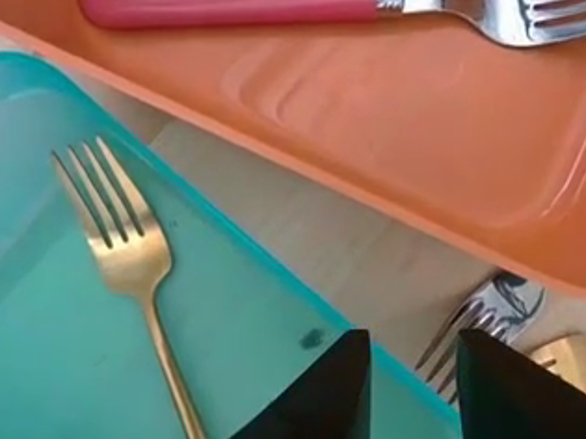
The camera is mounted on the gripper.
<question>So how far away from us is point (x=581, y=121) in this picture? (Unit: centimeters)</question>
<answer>About 20.2 centimeters</answer>
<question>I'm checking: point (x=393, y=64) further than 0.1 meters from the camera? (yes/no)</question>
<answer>Yes</answer>
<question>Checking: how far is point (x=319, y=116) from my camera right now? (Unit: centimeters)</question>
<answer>About 20.7 centimeters</answer>
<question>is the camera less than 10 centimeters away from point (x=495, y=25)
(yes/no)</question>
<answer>No</answer>
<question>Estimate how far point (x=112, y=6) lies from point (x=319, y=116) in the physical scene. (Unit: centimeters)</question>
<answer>About 7.4 centimeters</answer>
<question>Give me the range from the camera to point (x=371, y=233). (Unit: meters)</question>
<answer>About 0.207 meters</answer>
